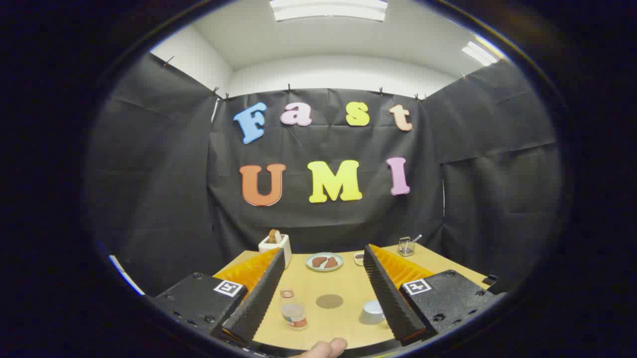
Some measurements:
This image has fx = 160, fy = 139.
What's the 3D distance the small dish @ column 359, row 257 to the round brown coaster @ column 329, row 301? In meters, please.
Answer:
0.404 m
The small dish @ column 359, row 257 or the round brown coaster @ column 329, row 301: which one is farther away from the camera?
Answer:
the small dish
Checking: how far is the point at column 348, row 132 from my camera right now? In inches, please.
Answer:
43.7 in
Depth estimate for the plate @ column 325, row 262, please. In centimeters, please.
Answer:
77.2 cm
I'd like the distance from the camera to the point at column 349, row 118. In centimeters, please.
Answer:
111.9 cm
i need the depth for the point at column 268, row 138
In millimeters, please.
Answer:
1066 mm
